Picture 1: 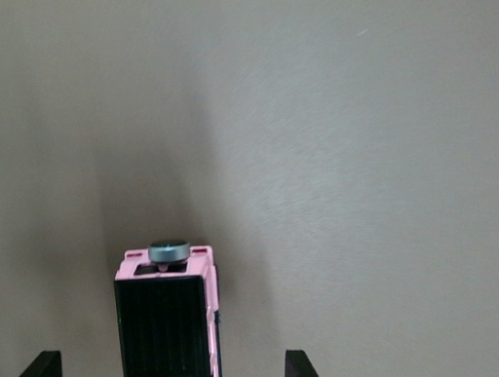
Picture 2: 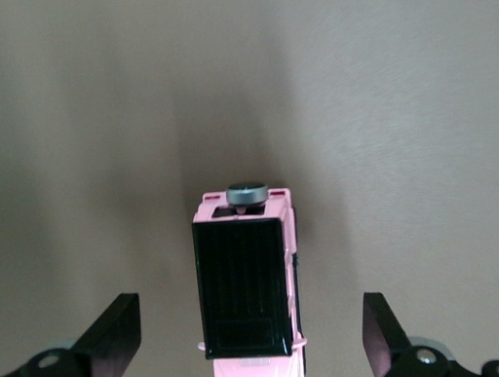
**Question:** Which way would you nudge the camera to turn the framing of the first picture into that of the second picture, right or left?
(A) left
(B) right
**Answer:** (A)

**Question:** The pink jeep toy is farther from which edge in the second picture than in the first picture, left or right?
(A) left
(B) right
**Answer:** (A)

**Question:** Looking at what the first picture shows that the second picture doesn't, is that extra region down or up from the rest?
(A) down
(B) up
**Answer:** (B)

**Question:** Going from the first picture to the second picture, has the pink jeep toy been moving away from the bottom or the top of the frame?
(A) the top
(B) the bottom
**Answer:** (B)

